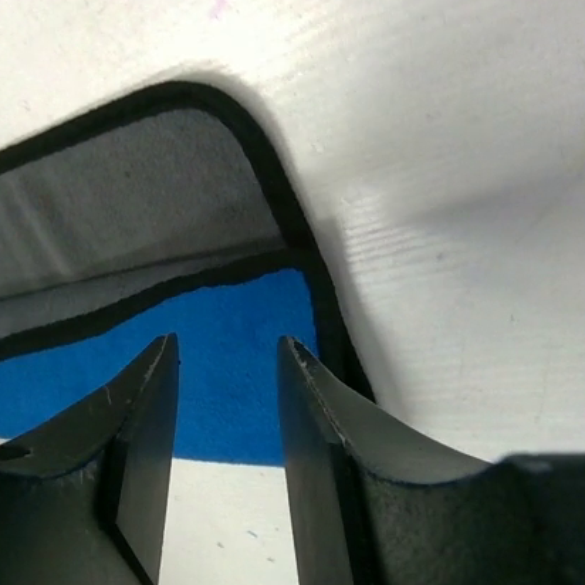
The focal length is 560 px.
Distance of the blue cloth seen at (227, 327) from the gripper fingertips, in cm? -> 6.8 centimeters
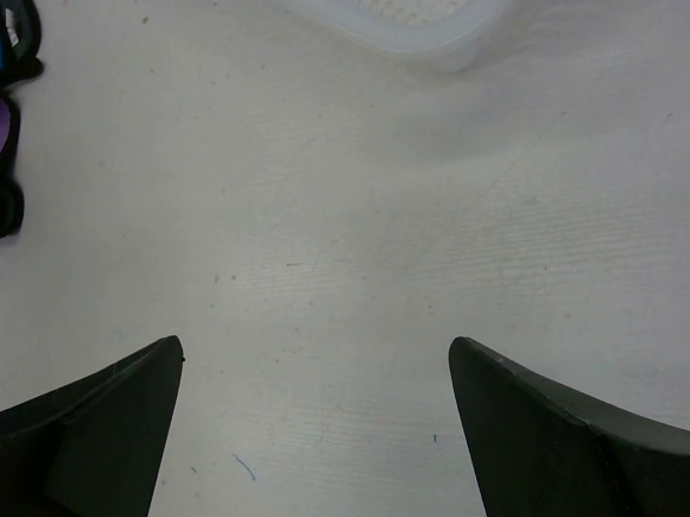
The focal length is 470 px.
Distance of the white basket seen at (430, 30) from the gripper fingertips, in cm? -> 13.2 centimeters
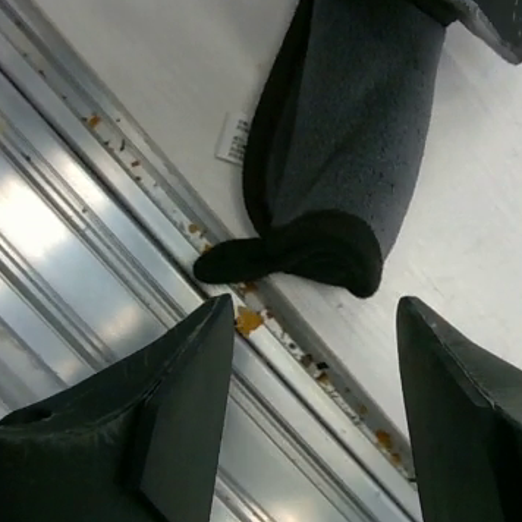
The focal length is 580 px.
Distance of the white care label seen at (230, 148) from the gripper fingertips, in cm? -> 10.9 centimeters
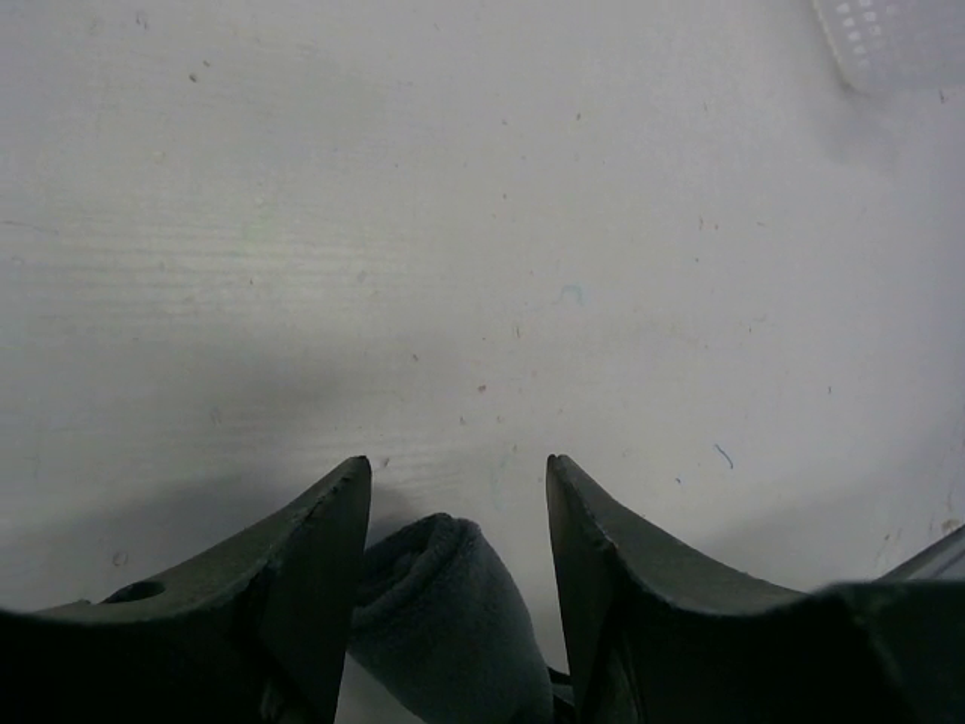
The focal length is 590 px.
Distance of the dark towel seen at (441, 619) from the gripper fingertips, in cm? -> 7.6 centimeters
